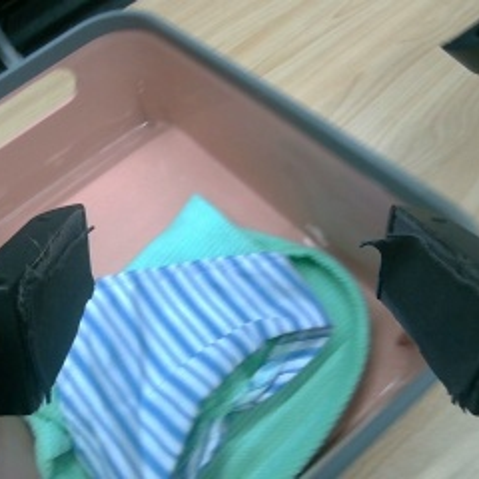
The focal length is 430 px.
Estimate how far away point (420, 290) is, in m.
0.090
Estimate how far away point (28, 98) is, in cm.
31.3
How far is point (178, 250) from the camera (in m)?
0.237
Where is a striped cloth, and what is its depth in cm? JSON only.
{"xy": [180, 318], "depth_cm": 21.9}
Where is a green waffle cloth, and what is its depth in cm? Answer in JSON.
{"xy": [278, 432], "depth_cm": 20.3}
